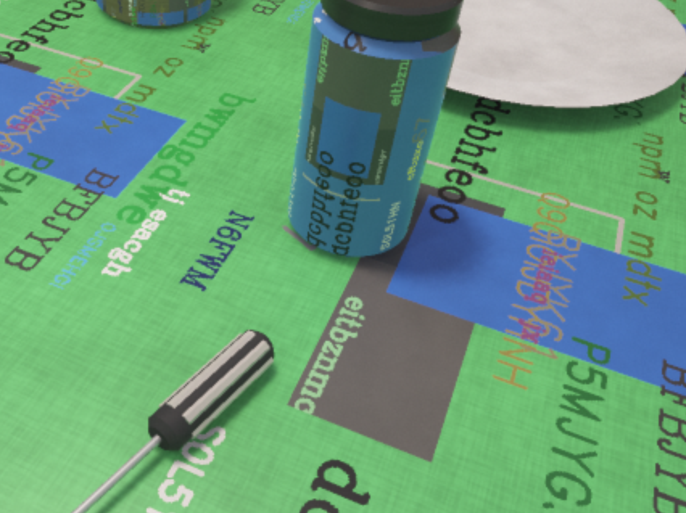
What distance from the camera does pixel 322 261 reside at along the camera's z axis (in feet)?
1.317

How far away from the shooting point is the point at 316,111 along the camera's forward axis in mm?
354

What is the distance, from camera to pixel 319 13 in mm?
339

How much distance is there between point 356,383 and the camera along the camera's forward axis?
34.8 cm

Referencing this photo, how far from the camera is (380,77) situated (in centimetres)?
32.9

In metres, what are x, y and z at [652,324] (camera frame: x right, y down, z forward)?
(0.148, 0.033, 0.403)

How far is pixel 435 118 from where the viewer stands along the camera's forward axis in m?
0.363

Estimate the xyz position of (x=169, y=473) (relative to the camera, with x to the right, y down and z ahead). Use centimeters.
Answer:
(-6.8, 8.5, 30.1)

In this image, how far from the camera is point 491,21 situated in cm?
61.2

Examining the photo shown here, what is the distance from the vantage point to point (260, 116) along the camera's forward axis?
0.488 metres

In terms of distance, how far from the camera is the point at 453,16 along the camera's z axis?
1.073ft
